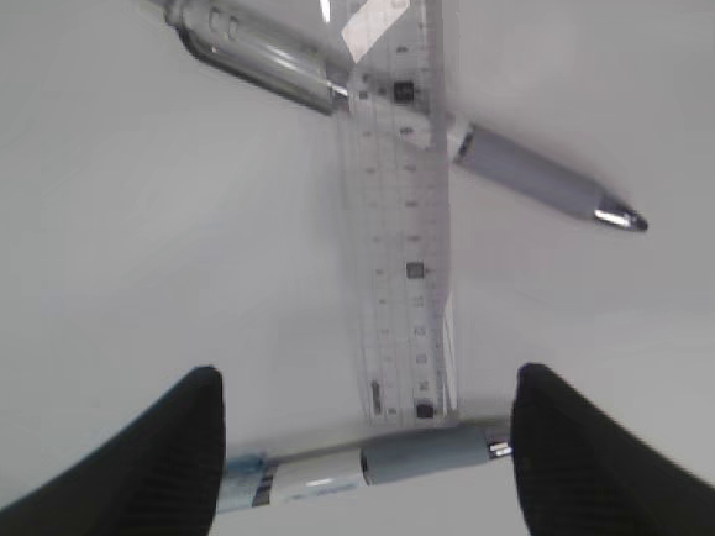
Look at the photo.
Estimate the camera's range to pixel x=62, y=293. Use cm. -> 19.0 cm
Find the difference in distance from the camera, pixel x=246, y=519 versus pixel x=401, y=153. Use cm. -> 5.7 cm
Say how far pixel x=72, y=425 is from pixel x=62, y=293. Use cm. -> 4.9 cm
Please tell me the depth of pixel x=72, y=425 as seen from the camera. Use cm. -> 20.8 cm
